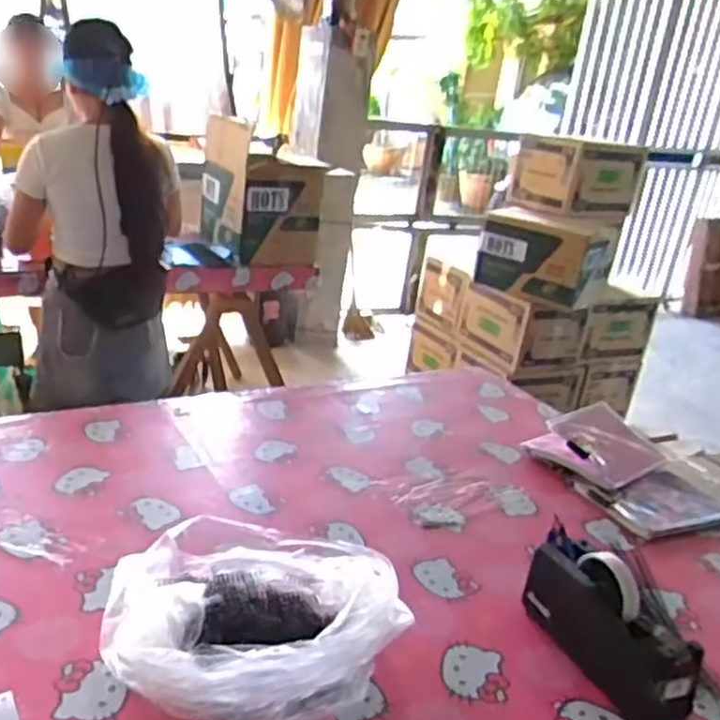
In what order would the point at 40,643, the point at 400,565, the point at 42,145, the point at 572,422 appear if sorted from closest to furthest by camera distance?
the point at 40,643 < the point at 400,565 < the point at 572,422 < the point at 42,145

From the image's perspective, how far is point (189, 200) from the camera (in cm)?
262.2

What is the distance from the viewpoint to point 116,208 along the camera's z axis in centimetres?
172.5

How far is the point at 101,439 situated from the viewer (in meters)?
1.161

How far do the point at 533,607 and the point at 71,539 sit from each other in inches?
23.14

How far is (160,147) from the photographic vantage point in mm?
1772

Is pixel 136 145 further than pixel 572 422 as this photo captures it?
Yes

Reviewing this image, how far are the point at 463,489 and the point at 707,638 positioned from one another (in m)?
0.392

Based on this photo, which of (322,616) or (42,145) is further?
(42,145)

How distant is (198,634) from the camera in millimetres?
746

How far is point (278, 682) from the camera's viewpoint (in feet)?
2.216

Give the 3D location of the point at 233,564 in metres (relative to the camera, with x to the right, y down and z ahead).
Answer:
(-0.155, 0.251, 0.879)

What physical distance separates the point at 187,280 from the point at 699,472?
1.680m

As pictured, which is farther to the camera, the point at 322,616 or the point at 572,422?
the point at 572,422

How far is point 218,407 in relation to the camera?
1329 mm

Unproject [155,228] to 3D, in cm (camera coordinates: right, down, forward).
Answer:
(-51.2, -32.8, 179.3)

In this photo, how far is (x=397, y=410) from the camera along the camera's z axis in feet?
4.827

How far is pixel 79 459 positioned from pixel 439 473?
578 millimetres

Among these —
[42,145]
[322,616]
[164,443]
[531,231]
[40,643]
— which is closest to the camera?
[40,643]

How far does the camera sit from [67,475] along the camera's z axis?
1.040 metres

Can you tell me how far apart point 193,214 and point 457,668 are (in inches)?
83.68

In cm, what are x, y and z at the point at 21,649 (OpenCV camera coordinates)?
(-35.7, 30.5, 73.0)

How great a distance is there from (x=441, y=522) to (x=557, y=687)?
0.307 metres
